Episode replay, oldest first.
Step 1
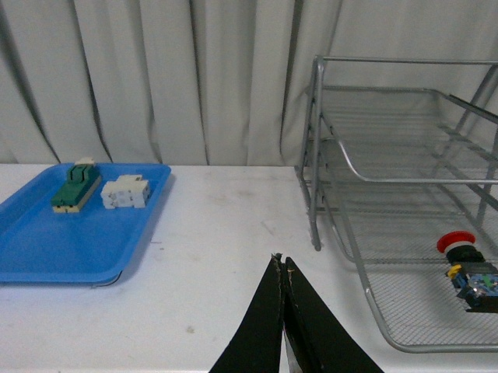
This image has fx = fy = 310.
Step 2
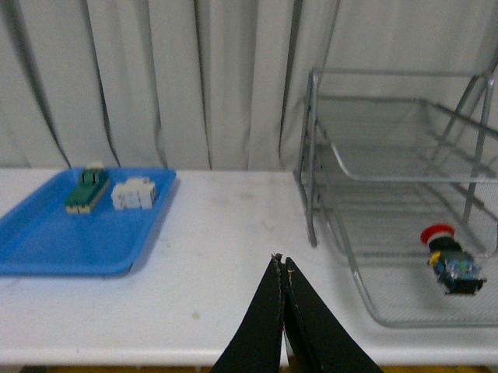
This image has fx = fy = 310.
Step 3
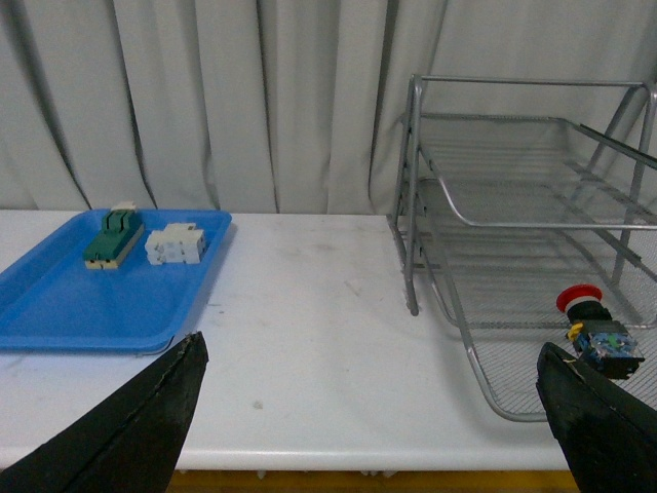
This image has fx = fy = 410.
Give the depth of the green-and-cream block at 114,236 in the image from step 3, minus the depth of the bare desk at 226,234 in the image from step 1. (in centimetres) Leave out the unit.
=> 9.9
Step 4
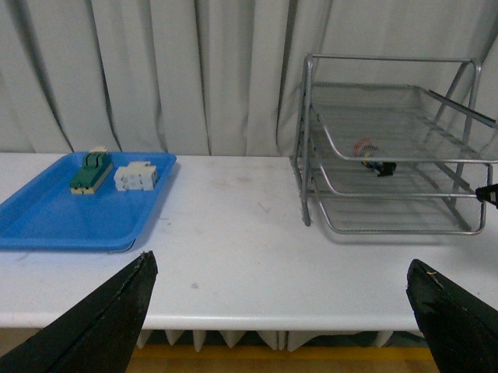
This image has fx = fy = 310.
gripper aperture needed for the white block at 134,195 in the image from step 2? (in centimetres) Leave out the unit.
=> 8.1
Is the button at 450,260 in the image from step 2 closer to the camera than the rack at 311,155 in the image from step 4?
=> Yes.
